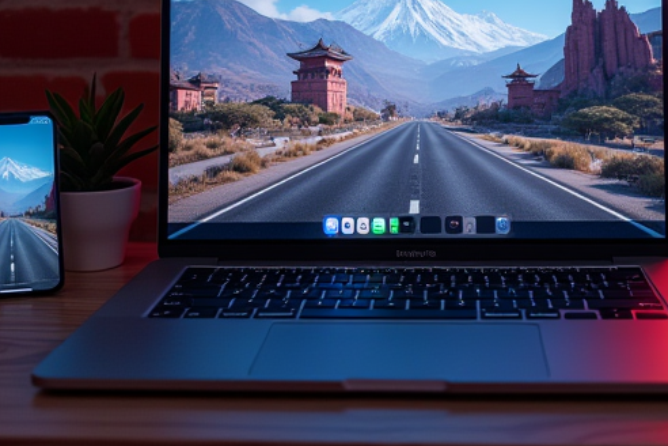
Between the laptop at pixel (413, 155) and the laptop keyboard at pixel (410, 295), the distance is 139 millimeters.
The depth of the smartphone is 771 millimeters.
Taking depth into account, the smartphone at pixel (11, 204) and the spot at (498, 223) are 342 millimeters apart.
